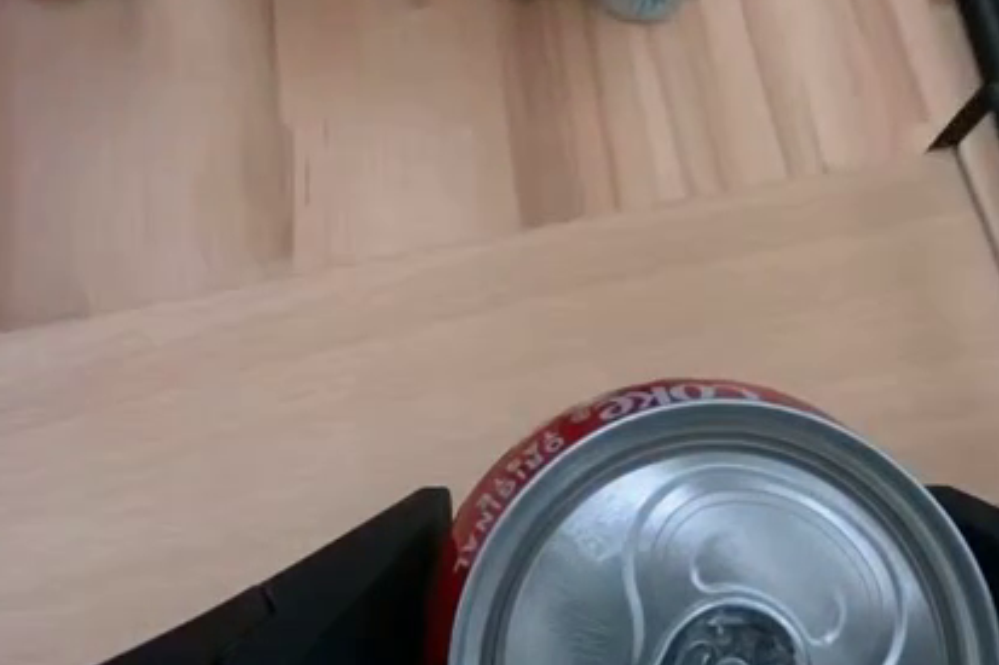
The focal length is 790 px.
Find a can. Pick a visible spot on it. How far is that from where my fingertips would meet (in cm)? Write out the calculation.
Where the fingertips would meet: at (696, 518), depth ≈ 10.9 cm
Can: at (714, 644), depth ≈ 7.2 cm
Forward = object depth − fingertip depth = 7.2 − 10.9 = -3.7 cm
Right of the fingertips ≈ -0.2 cm
Down from the fingertips ≈ 0.5 cm
Distance = √(forward² + right² + down²) = √((-3.7)² + (-0.2)² + 0.5²) = 3.7 cm
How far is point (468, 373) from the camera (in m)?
0.226
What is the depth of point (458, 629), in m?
0.074
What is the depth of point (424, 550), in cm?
9.1
